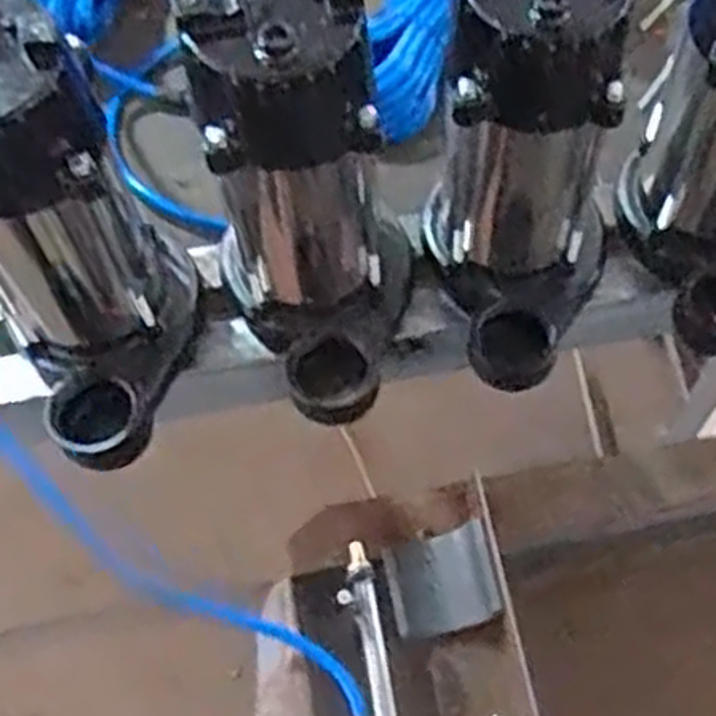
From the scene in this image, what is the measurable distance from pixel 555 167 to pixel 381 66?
0.198 metres

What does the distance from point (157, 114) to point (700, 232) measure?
1.331 feet

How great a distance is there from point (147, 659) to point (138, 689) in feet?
0.135

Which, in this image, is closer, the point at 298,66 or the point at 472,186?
the point at 298,66

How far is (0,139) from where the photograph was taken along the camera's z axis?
1.654 feet

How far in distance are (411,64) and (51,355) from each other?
0.326 metres

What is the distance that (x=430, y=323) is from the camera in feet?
2.271

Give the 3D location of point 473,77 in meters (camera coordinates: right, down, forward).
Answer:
(0.059, -0.140, 0.525)

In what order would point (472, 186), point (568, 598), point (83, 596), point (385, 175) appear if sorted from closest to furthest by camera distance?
point (472, 186) < point (385, 175) < point (568, 598) < point (83, 596)

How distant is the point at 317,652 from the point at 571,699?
0.337m

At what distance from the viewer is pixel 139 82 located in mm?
794

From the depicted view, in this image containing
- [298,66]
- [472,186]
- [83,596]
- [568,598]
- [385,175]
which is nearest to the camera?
[298,66]

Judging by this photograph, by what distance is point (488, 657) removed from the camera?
0.575m

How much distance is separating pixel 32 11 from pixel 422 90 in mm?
332

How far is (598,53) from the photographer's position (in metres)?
0.508

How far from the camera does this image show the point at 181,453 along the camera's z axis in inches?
51.35

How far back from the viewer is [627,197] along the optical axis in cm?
70.4

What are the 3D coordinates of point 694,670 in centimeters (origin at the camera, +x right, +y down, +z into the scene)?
(28.2, 26.1, 80.7)

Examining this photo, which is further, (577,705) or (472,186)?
(577,705)

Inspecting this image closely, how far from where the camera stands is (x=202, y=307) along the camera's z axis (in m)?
0.695

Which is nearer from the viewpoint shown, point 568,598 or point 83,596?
point 568,598

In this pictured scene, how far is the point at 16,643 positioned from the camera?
1.340 metres

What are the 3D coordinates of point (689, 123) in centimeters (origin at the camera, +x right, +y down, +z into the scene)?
(20.0, -14.1, 61.4)
